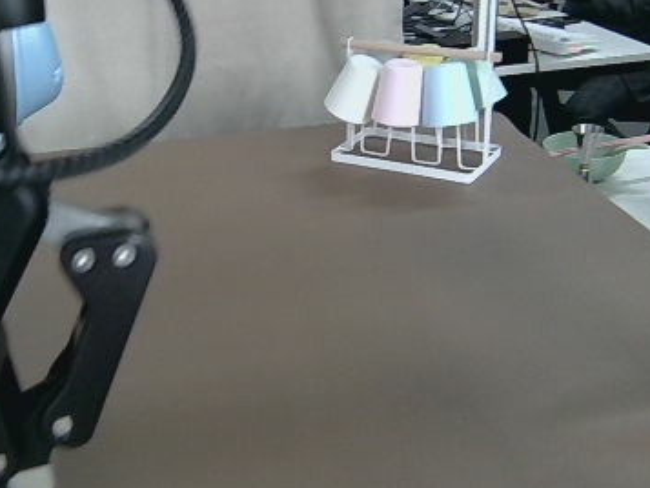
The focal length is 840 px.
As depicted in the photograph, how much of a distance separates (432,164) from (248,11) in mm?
889

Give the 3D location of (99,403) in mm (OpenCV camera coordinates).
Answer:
(-57, 41, 212)

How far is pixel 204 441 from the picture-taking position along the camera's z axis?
0.724 meters

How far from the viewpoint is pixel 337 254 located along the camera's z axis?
1.028 m

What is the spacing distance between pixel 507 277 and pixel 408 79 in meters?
0.362

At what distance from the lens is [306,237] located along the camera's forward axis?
42.16 inches

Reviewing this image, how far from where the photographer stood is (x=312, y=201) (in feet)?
3.863

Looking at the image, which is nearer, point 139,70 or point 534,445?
point 534,445

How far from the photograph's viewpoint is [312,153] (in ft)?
4.402

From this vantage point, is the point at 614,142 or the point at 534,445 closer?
the point at 534,445

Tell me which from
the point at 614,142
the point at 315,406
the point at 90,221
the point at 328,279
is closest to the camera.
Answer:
the point at 90,221

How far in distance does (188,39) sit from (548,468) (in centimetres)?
55.1

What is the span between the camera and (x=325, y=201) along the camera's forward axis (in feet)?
3.858

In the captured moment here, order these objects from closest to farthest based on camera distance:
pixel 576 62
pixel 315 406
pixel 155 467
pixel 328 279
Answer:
pixel 155 467 < pixel 315 406 < pixel 328 279 < pixel 576 62

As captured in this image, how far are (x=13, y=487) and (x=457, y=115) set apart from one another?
1.043m

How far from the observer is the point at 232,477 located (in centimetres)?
68.4

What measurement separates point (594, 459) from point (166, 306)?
45.5cm

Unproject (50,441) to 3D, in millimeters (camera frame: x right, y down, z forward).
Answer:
(-70, 50, 211)

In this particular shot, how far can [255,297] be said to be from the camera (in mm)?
937

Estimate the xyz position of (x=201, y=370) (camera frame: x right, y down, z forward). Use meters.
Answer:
(-0.120, 0.122, 0.817)

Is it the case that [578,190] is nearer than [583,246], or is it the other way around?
[583,246]

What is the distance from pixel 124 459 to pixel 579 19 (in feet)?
7.572

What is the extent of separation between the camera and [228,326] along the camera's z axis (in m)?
0.884
